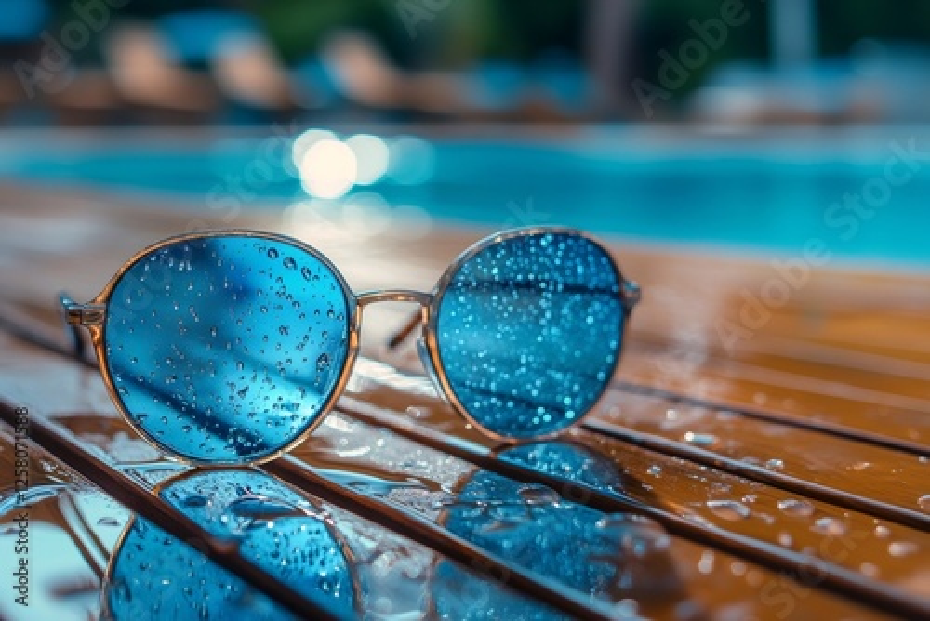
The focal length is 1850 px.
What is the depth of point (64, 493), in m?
0.399
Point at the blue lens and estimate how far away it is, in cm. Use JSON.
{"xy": [225, 344], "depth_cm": 42.3}
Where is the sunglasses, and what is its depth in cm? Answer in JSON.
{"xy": [302, 328], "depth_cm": 43.1}
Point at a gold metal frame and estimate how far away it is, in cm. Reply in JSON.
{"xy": [356, 311], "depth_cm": 43.7}
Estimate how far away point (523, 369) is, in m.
0.458
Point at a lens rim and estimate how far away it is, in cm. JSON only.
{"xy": [205, 235], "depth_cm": 42.2}
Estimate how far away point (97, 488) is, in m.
0.404
